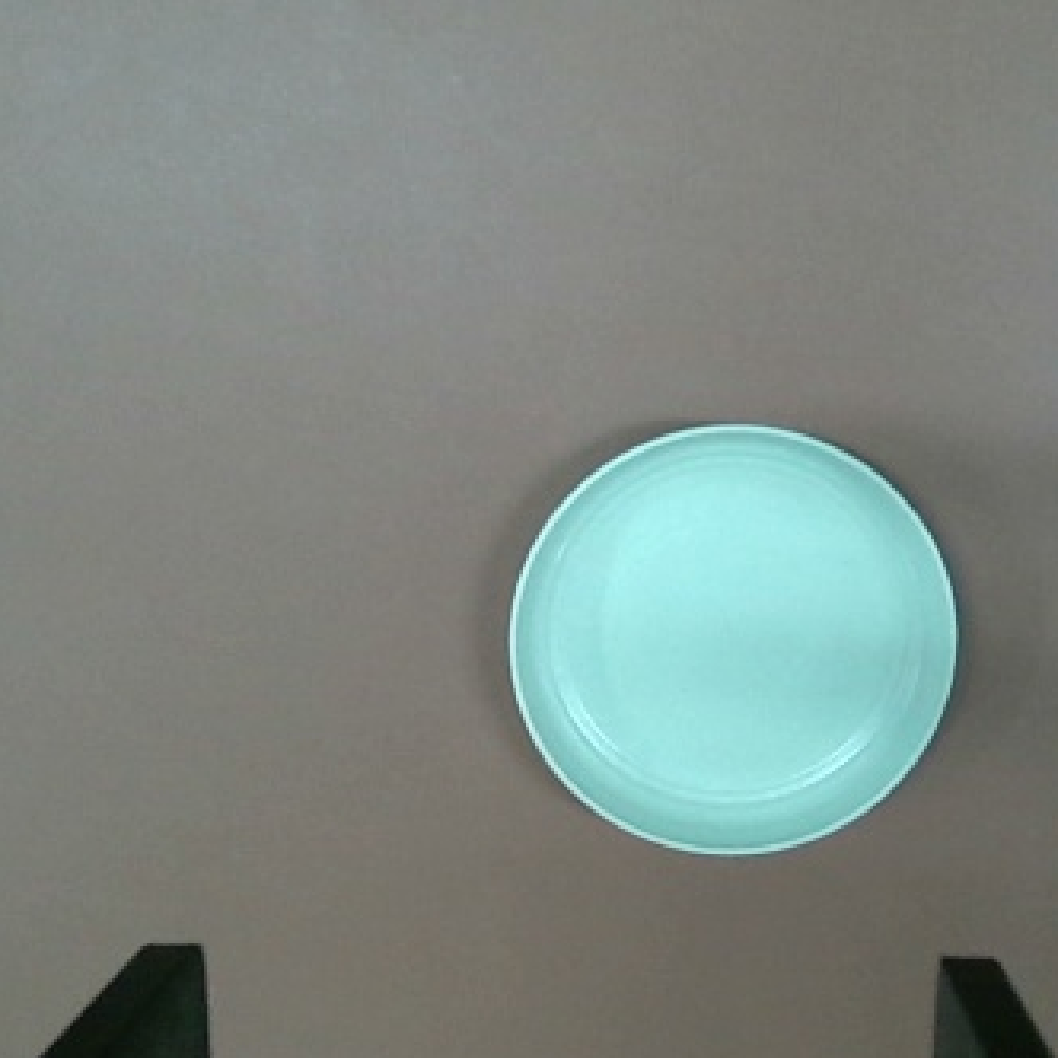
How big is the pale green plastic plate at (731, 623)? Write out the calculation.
Actual span ≈ 19.9 cm
Edges: (578, 795), (887, 486)
Apparent span = √((887 − 578)² + (795 − 486)²) = 437 px
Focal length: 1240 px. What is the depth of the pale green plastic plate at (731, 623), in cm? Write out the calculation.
Depth = focal length × actual span / apparent span = 1240 × 19.9 / 437 = 56.5 cm
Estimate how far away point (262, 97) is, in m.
0.526
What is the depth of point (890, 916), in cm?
61.0
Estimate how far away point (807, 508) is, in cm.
55.8
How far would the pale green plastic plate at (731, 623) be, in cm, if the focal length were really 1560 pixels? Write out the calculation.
Depth = focal length × actual span / apparent span = 1560 × 19.9 / 437 = 71.0 cm
